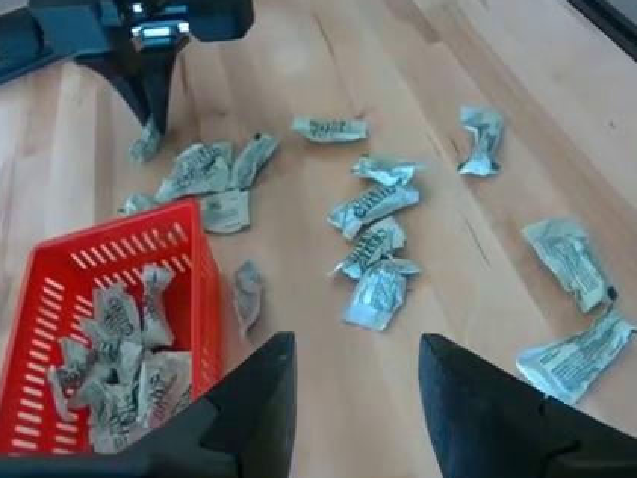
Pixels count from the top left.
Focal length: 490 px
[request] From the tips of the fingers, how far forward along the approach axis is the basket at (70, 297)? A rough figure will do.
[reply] 19 cm.
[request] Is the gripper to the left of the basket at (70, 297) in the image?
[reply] No.
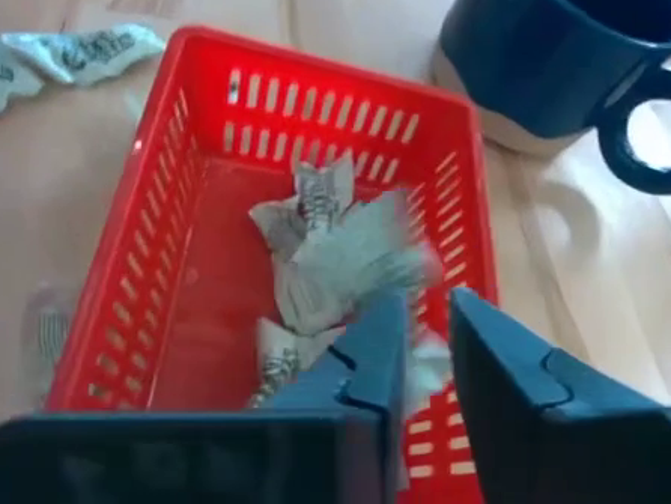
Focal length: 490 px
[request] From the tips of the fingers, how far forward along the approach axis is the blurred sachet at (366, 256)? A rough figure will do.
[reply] 7 cm.
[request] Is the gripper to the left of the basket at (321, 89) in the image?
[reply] No.
